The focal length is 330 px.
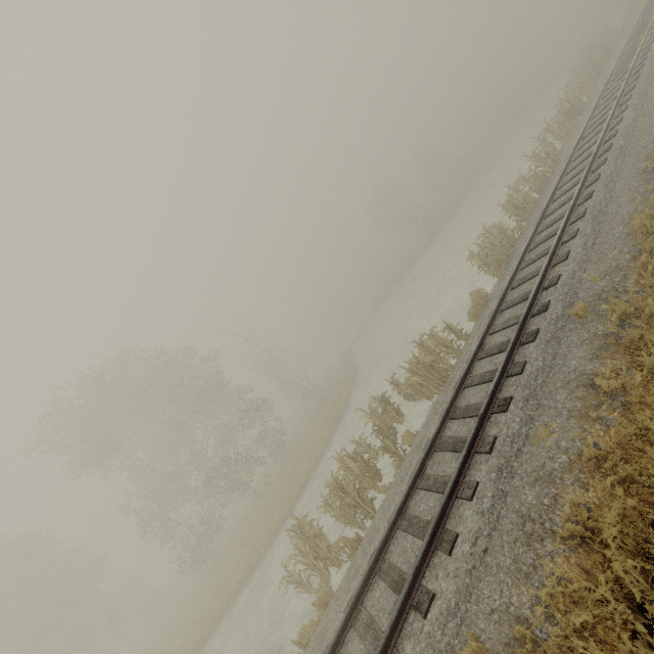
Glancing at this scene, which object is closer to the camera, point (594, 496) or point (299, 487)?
point (594, 496)

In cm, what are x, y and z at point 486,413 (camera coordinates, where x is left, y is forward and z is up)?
(-353, 722, -191)

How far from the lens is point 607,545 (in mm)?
4246

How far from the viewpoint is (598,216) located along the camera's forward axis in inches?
360

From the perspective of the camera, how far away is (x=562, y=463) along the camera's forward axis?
17.0 ft

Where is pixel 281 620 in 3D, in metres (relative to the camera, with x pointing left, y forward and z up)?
(1.59, 11.41, -10.25)

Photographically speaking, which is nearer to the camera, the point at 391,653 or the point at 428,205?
the point at 391,653

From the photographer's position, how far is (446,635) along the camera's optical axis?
15.8 feet

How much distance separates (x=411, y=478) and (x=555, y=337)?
15.1 feet

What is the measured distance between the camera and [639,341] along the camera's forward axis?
562 cm

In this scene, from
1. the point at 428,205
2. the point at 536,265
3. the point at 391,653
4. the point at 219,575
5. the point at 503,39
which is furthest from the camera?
the point at 503,39

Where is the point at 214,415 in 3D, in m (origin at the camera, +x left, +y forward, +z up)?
(8.50, 24.62, -6.66)

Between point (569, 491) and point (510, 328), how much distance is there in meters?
5.08

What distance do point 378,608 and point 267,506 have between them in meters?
19.1

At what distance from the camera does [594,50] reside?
75.8ft

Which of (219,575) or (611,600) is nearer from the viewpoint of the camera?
(611,600)

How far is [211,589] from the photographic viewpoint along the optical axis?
2008cm

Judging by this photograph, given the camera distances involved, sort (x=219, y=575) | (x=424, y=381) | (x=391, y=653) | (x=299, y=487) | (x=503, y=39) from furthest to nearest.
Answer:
(x=503, y=39) → (x=219, y=575) → (x=299, y=487) → (x=424, y=381) → (x=391, y=653)

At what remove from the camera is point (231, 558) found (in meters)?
22.8
